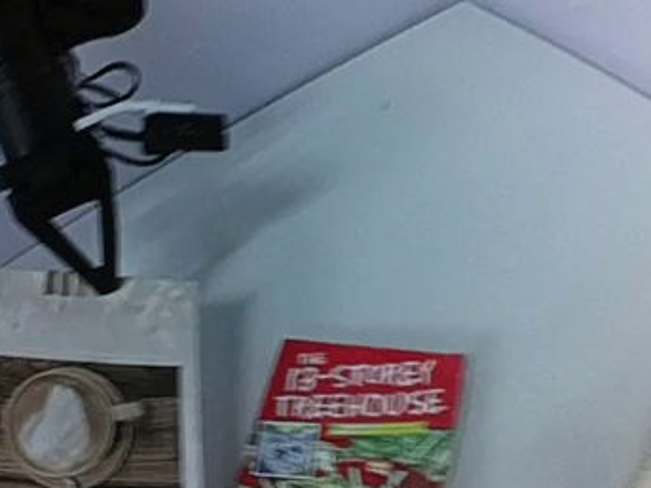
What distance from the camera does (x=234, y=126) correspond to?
0.65 meters

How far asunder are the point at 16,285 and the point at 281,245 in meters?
0.22

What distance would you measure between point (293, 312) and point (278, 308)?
1.3 centimetres

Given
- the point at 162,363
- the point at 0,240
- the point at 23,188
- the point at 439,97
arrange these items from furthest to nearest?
the point at 439,97 > the point at 0,240 > the point at 162,363 > the point at 23,188

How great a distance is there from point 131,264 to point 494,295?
0.996 feet

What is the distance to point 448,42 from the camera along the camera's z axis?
2.222 ft

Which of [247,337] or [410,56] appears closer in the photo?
[247,337]

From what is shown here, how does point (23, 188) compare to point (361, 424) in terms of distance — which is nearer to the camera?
point (23, 188)

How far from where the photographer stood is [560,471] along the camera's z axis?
0.37 m

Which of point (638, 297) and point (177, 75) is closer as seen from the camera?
point (638, 297)

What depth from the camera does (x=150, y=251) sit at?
0.56 metres

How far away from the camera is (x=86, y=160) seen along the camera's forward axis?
14.62 inches

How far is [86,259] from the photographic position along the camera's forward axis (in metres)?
0.39

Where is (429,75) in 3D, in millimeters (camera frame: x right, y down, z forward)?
(106, -172, 643)

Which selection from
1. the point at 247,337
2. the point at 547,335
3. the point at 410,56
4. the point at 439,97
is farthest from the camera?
the point at 410,56

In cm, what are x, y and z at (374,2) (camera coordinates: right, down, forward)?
(5.1, -25.9, 66.8)

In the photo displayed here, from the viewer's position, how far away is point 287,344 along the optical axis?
0.46 meters

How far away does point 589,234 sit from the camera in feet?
1.58

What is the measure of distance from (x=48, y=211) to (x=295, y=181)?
9.99 inches

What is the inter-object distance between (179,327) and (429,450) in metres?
0.17

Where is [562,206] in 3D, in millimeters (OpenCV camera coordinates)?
(193, -30, 507)

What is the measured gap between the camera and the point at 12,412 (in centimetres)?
35.1

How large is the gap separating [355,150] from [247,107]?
0.452 feet
